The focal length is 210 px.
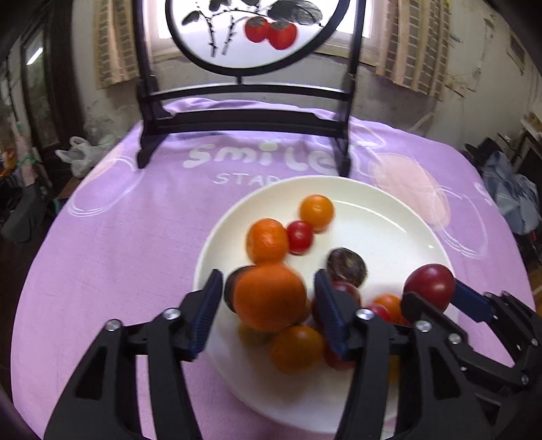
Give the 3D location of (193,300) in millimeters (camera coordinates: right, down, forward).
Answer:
(-35, 37, 89)

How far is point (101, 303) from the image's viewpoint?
15.5cm

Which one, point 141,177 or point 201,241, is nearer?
point 201,241

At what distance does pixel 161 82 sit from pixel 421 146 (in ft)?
3.579

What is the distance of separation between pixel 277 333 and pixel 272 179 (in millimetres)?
192

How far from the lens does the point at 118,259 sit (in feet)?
0.623

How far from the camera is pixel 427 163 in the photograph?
0.316 meters

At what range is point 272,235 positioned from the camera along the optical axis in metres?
0.173

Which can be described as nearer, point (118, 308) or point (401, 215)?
point (118, 308)

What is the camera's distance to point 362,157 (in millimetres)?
325

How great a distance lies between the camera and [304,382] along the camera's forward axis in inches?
4.94

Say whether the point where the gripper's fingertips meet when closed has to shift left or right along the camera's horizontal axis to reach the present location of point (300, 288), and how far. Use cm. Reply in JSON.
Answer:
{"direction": "right", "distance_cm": 1.9}

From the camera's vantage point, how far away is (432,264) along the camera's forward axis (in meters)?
0.105

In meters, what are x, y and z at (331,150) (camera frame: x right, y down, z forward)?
(0.109, -0.125, 0.331)

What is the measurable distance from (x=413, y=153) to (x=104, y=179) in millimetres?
584

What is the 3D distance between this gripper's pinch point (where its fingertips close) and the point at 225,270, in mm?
62

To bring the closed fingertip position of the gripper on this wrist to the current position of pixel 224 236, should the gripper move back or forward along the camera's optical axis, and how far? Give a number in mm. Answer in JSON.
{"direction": "forward", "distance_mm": 59}

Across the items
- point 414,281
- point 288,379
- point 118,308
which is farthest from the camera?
point 118,308

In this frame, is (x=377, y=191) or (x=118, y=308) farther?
(x=377, y=191)

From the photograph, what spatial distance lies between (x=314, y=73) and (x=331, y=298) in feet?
3.093

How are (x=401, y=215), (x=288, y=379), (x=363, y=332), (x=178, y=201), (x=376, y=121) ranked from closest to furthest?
1. (x=363, y=332)
2. (x=288, y=379)
3. (x=401, y=215)
4. (x=178, y=201)
5. (x=376, y=121)

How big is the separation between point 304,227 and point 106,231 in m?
0.243

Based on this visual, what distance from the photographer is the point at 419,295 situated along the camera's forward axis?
0.307ft

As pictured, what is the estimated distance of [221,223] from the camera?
19.1 centimetres

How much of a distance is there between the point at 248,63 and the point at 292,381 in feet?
1.228

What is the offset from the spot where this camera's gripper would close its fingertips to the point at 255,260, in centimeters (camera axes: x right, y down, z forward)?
(-1.0, -0.3, 4.4)

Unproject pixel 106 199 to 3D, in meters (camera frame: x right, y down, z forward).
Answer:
(-0.245, -0.036, 0.245)
